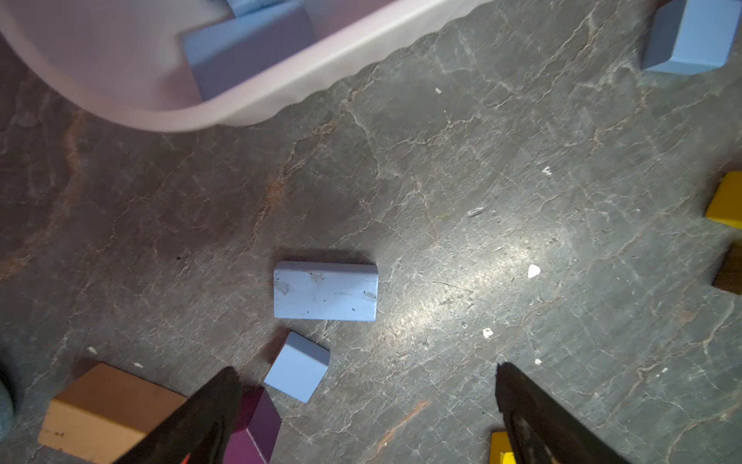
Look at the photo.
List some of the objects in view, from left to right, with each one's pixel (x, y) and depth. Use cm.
- yellow block: [106, 411]; 14.8 cm
- light blue block: [221, 57]; 12.3 cm
- purple block: [252, 440]; 15.1 cm
- light blue block: [300, 365]; 16.0 cm
- light blue block: [302, 290]; 15.1 cm

